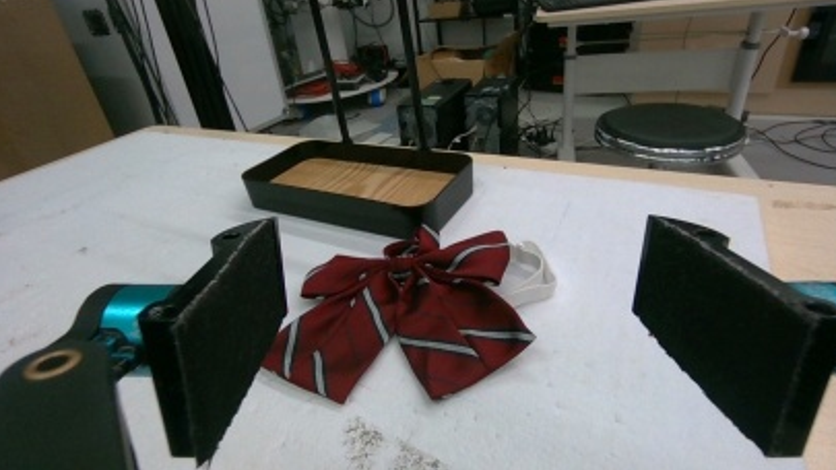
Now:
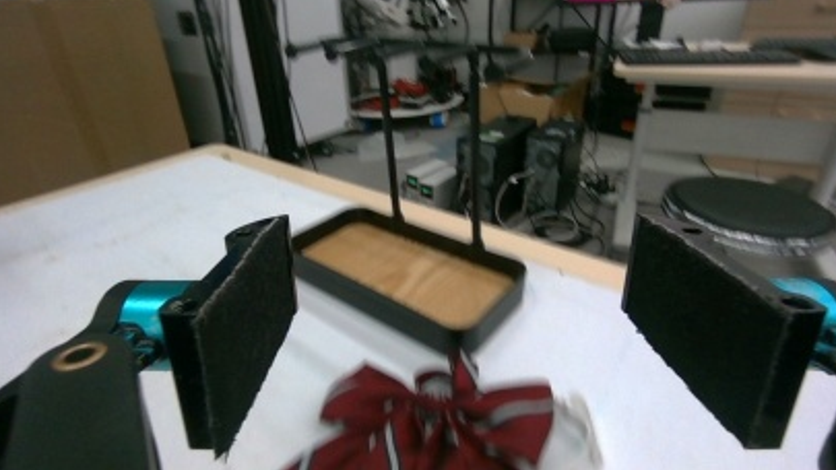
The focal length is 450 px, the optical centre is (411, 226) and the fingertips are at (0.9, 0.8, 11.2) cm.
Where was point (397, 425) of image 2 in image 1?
[374, 288]
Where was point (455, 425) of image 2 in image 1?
[424, 272]
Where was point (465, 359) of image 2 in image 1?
[426, 227]
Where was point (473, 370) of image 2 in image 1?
[435, 233]
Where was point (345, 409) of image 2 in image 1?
[324, 286]
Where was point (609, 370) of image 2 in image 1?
[555, 223]
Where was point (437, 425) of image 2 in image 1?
[409, 278]
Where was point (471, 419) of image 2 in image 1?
[438, 267]
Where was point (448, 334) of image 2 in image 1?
[409, 216]
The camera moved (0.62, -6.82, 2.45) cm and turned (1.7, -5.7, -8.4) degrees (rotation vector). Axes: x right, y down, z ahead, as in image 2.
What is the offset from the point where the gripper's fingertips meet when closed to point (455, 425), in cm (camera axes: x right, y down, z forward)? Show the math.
Same point in image 1: (424, 272)
Lens distortion: small
Without the rotation = (424, 272) rotated by (-1.7, 5.7, 8.4) degrees = (461, 291)
Parallax in y = 291 − 425 = -134 px
Pixels from centre = 291 − 226 = 65 px
Depth = (focal length × move down − pixels from centre × move ahead) ÷ parallax = (450 × (-6.82) − 65 × 2.45) ÷ (-134) = (-3069 − 159.25) ÷ (-134) = -3228.25 ÷ (-134) = 24.1 cm
Right of the camera = (x − centre x) × depth ÷ focal length = (455 − 411) × 24.1 ÷ 450 = 2.4 cm
Down from the camera = (y − centre y) × depth ÷ focal length = (425 − 226) × 24.1 ÷ 450 = 10.7 cm
From the fingertips = (right, down, depth) − fingertips = (2.4, 10.7, 24.1) − (0.9, 0.8, 11.2) = (1.5, 9.9, 12.9) cm
Between the fingers? no
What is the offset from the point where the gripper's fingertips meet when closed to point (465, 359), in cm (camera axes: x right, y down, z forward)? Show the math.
Same point in image 1: (426, 227)
Lens distortion: small
Without the rotation = (426, 227) rotated by (-1.7, 5.7, 8.4) degrees = (470, 246)
Parallax in y = 246 − 359 = -113 px
Pixels from centre = 246 − 226 = 20 px
Depth = (focal length × move down − pixels from centre × move ahead) ÷ parallax = (450 × (-6.82) − 20 × 2.45) ÷ (-113) = (-3069 − 49) ÷ (-113) = -3118 ÷ (-113) = 27.6 cm
Right of the camera = (x − centre x) × depth ÷ focal length = (465 − 411) × 27.6 ÷ 450 = 3.3 cm
Down from the camera = (y − centre y) × depth ÷ focal length = (359 − 226) × 27.6 ÷ 450 = 8.2 cm
From the fingertips = (right, down, depth) − fingertips = (3.3, 8.2, 27.6) − (0.9, 0.8, 11.2) = (2.4, 7.4, 16.4) cm
Between the fingers? no
